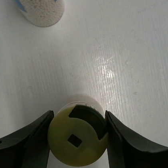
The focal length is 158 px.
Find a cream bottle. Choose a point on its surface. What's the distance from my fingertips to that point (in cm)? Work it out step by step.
Where the fingertips would meet: pixel (79, 114), depth ~ 14.9 cm
Cream bottle: pixel (78, 145), depth ~ 11.2 cm
Forward = object depth - fingertip depth = 11.2 - 14.9 = -3.7 cm
Right of the fingertips ~ 0.1 cm
Down from the fingertips ~ 1.8 cm
Distance = sqrt(forward**2 + right**2 + down**2) = sqrt((-3.7)**2 + 0.1**2 + 1.8**2) = 4.1 cm
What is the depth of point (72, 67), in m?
0.225
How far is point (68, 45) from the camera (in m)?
0.224
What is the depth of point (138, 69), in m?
0.227
